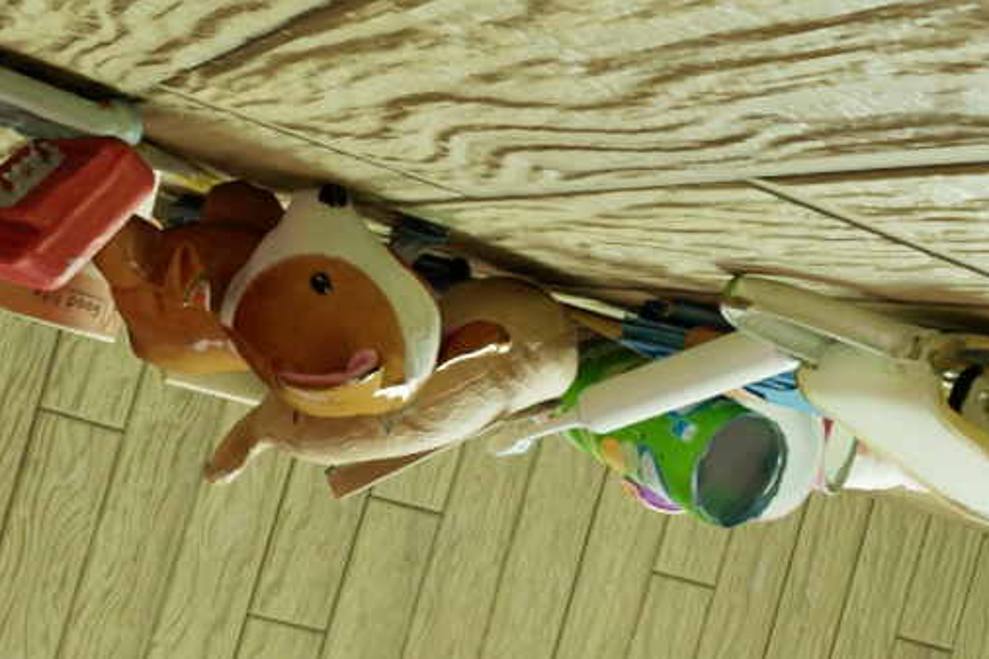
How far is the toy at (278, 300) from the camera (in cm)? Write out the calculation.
Edges: (115, 233), (503, 350)
True span across the view ≈ 20.6 cm
Span in the image = √((503 - 115)² + (350 - 233)²) = 405 px
Focal length ≈ 1790 px
Distance = focal length · true span / span in the image = 1790 · 20.6 / 405 = 91.0 cm
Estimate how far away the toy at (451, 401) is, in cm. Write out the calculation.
Edges: (205, 480), (568, 314)
True span across the view ≈ 22.3 cm
Span in the image = √((568 - 205)² + (480 - 314)²) = 399 px
Distance = focal length · true span / span in the image = 1790 · 22.3 / 399 = 100.0 cm
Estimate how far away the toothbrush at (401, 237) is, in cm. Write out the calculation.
Edges: (171, 197), (472, 270)
True span across the view ≈ 19.0 cm
Span in the image = √((472 - 171)² + (270 - 197)²) = 310 px
Distance = focal length · true span / span in the image = 1790 · 19.0 / 310 = 109.7 cm
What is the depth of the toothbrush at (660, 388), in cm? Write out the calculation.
Edges: (488, 453), (773, 346)
True span across the view ≈ 15.5 cm
Span in the image = √((773 - 488)² + (453 - 346)²) = 304 px
Distance = focal length · true span / span in the image = 1790 · 15.5 / 304 = 91.3 cm
